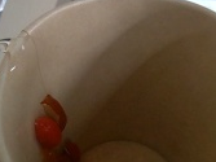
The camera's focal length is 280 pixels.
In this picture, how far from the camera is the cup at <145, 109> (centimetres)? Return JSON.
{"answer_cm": 14}

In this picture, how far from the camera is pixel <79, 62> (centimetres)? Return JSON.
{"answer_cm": 11}

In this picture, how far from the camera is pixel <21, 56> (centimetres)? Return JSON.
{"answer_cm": 8}

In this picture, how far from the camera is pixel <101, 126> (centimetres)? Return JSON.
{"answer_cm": 15}

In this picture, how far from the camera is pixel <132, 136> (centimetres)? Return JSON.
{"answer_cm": 16}

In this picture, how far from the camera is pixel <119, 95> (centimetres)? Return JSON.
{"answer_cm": 14}

